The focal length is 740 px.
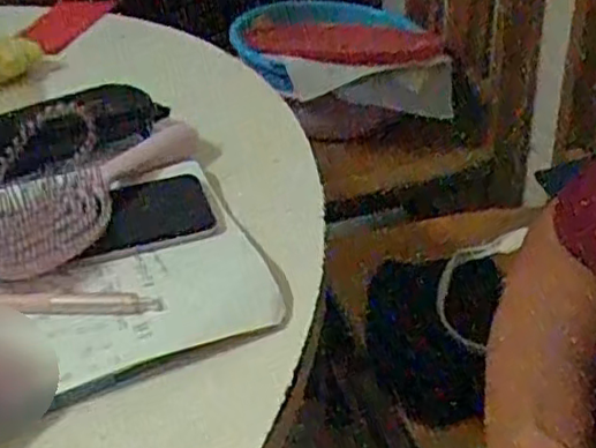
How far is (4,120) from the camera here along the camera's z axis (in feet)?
1.76

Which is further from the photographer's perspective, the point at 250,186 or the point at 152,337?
the point at 250,186

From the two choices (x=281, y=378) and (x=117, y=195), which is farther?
(x=117, y=195)

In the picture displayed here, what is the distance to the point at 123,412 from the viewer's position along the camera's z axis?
38.2 cm

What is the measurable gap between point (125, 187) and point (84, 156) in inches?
2.71

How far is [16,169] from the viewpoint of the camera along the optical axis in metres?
0.54

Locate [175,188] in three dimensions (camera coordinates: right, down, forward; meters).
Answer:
(-0.087, -0.025, 0.526)

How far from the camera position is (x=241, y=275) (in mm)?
450

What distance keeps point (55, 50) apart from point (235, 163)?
30.0 cm

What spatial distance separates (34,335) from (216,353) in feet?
0.34

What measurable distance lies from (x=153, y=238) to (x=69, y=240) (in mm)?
52

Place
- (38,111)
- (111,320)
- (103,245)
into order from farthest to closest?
(38,111) > (103,245) > (111,320)

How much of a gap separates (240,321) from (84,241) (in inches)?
4.58

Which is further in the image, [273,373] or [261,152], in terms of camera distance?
[261,152]

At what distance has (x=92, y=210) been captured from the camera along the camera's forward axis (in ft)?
1.58

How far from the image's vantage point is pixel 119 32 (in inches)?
33.40

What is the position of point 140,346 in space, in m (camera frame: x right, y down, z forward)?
(-0.087, 0.067, 0.405)

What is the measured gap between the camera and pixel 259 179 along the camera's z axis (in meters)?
0.57

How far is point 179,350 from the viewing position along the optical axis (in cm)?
40.7

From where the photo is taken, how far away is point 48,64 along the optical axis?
767 millimetres

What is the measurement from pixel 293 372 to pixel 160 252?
0.12 metres

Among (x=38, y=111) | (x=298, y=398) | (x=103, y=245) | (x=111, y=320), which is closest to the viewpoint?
(x=298, y=398)

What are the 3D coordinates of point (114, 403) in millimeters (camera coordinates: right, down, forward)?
(-96, 93, 385)
